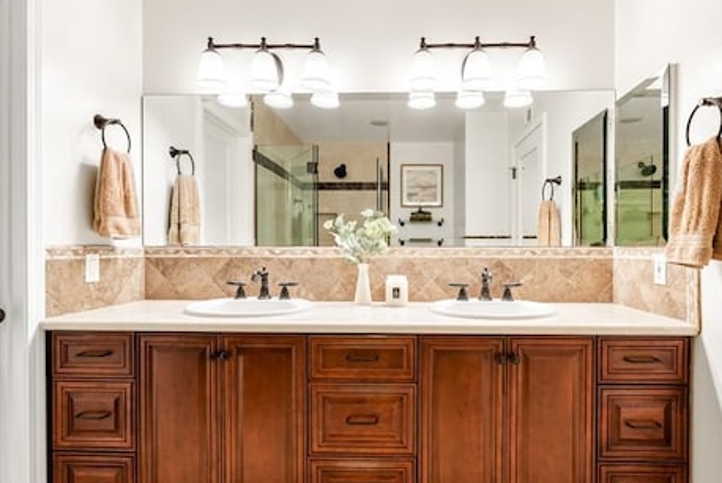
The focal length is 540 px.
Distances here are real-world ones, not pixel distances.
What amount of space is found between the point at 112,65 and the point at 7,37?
1.71 ft

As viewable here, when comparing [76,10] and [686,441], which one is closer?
[686,441]

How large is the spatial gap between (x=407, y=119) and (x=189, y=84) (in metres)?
1.05

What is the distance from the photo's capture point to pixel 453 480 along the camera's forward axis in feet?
5.93

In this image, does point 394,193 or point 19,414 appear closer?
point 19,414

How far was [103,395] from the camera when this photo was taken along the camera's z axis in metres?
1.95

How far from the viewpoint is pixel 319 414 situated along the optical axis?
1864mm

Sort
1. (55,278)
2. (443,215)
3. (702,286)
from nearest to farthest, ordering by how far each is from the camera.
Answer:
(702,286) < (55,278) < (443,215)

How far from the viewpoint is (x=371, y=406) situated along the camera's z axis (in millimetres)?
1845

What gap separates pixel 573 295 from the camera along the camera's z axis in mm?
2419

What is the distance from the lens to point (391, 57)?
253cm

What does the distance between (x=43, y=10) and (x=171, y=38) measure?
70 cm

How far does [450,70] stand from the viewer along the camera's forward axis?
8.24 feet

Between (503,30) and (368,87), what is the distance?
0.68m

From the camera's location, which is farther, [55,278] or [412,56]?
[412,56]

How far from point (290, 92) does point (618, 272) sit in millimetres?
1720

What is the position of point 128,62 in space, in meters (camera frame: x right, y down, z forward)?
(-1.04, -0.81, 2.53)

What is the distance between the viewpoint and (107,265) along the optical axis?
234cm

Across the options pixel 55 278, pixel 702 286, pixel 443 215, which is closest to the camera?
pixel 702 286

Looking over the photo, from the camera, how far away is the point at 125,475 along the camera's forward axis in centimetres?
194

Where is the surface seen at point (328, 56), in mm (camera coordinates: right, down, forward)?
(-144, -864, 2554)

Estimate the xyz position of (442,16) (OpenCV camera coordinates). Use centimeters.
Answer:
(38, -104, 250)

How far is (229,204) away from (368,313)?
93 cm
